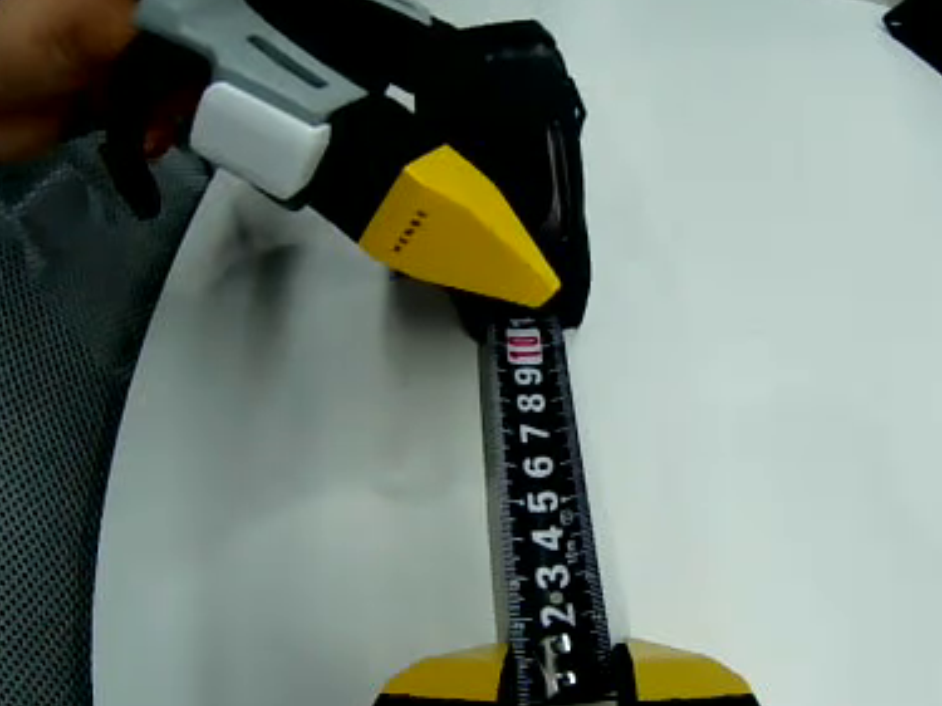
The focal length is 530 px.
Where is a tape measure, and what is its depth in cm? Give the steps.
Pixel: (543, 556)
Endpoints: (497, 519), (586, 505)
Apparent size = sqrt((586 - 497)**2 + (519 - 505)**2) = 90 px
Real size ~ 2.2 cm
Distance from the camera = focal length * real size / apparent size = 530 * 2.2 / 90 = 13.0 cm
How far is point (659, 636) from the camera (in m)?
0.125
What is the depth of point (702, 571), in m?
0.133
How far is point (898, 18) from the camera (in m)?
0.340
